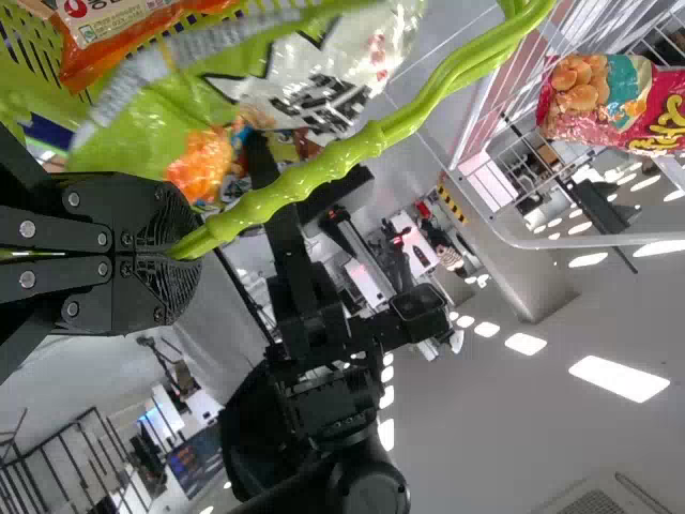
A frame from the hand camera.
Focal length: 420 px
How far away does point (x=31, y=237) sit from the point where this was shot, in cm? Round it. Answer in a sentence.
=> It's 11 centimeters away.
